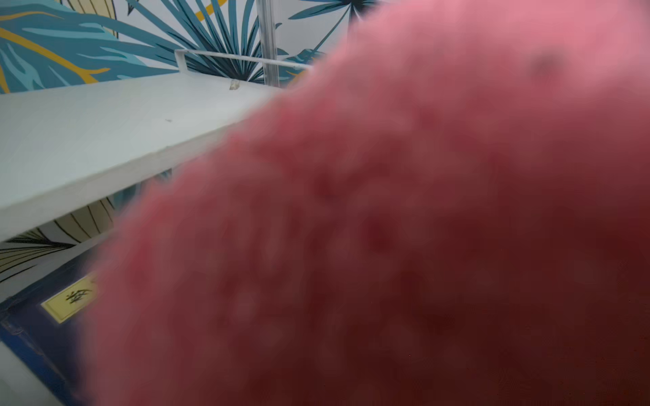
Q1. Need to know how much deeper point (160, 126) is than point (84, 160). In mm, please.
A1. 38 millimetres

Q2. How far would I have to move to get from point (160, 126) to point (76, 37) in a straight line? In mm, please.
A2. 404 millimetres

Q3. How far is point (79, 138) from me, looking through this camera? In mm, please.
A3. 129 millimetres

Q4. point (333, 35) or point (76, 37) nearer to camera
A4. point (76, 37)

